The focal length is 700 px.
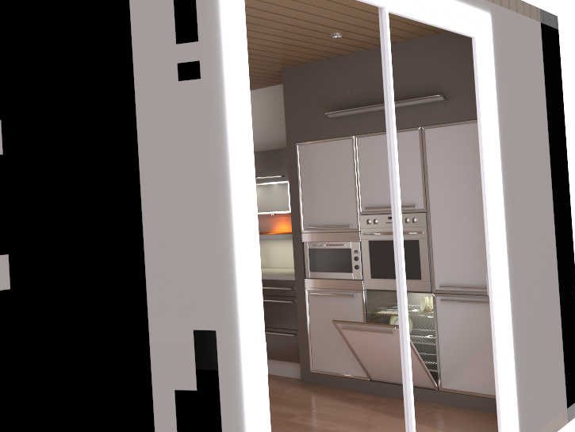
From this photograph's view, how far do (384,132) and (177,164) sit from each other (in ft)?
10.9

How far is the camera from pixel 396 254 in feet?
11.5

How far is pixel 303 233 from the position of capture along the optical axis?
19.6 feet

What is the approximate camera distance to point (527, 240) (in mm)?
4595

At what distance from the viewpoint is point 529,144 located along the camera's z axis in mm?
4686

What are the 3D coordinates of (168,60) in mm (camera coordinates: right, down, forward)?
(-395, -515, 2310)

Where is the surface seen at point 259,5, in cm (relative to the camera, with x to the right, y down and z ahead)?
(-16, -122, 404)

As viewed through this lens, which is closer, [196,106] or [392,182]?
[196,106]

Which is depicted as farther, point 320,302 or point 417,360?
point 320,302

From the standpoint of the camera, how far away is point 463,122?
5000mm

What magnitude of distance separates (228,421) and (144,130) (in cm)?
105

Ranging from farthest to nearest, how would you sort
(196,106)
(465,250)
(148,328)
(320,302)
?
(320,302) > (465,250) > (196,106) > (148,328)

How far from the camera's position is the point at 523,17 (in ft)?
15.5

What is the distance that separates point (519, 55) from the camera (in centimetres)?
463

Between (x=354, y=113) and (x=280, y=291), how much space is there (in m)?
1.74

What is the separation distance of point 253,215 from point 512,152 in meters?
2.43

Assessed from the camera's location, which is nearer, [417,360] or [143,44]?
[143,44]

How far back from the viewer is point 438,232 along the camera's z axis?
518 cm

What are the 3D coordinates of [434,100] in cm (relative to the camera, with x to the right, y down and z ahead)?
(105, -83, 506)

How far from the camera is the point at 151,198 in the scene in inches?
88.2

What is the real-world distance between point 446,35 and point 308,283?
2.30m

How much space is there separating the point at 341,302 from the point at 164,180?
12.1ft

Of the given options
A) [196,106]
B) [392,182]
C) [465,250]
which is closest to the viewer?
[196,106]
